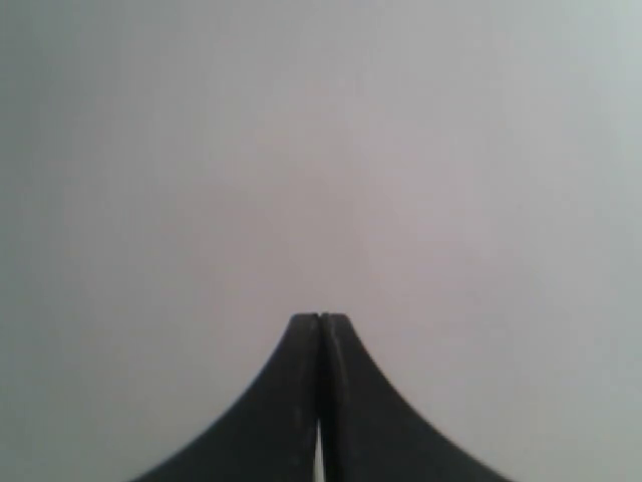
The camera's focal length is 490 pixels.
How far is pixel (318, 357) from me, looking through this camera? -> Around 95 mm.
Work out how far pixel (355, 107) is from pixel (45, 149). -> Around 210 mm.
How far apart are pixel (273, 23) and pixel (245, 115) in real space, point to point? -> Around 69 mm.
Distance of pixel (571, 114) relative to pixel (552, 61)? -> Around 42 mm.
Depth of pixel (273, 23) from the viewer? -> Around 350 mm.
